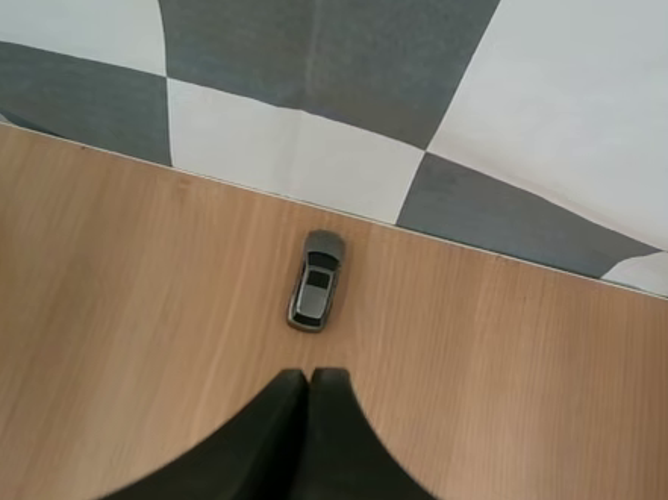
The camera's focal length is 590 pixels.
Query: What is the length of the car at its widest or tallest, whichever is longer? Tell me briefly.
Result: About 6.6 centimetres, I think.
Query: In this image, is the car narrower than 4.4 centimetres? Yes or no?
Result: Yes.
